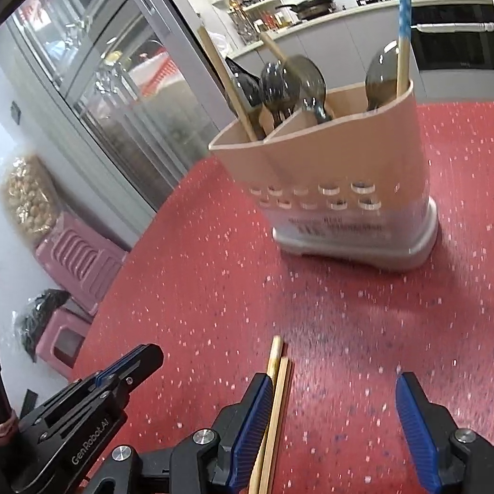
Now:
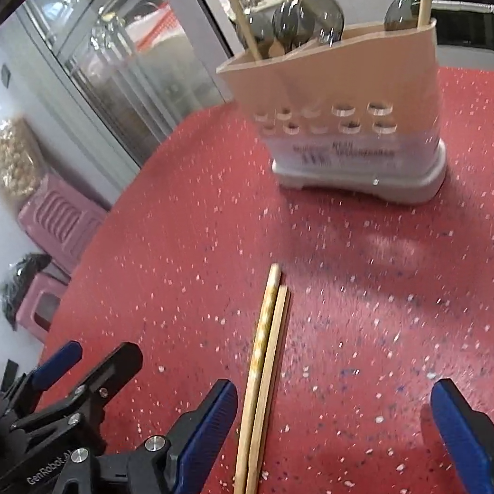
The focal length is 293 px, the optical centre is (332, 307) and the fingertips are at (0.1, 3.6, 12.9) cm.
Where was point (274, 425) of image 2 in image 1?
[278, 481]
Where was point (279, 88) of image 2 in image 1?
[268, 168]
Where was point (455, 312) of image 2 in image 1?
[440, 381]
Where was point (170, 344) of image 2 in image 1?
[187, 404]
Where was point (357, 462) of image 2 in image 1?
out of view
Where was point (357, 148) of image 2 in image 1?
[346, 223]
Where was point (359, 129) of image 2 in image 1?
[346, 206]
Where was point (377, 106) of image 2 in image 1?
[360, 185]
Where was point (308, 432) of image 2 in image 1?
[307, 488]
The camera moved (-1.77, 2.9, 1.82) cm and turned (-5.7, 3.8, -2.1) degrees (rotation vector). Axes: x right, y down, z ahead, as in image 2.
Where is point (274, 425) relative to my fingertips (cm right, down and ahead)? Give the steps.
In image 1: (278, 481)
Lens distortion: too large to triangulate
Depth by eye ≈ 16.2 cm
Right of the camera ≈ -3.5 cm
Down from the camera ≈ 7.0 cm
Offset = (right, down, depth) − fingertips = (-3.5, 7.0, 16.2) − (0.1, 3.6, 12.9) = (-3.6, 3.4, 3.3) cm
Would closing now pinch that exact spot? no
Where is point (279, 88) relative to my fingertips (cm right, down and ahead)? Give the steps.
In image 1: (268, 168)
Lens distortion: too large to triangulate
Depth by eye ≈ 15.0 cm
Right of the camera ≈ -3.5 cm
Down from the camera ≈ -14.4 cm
Offset = (right, down, depth) − fingertips = (-3.5, -14.4, 15.0) − (0.1, 3.6, 12.9) = (-3.6, -18.0, 2.1) cm
Would closing now pinch that exact spot? no
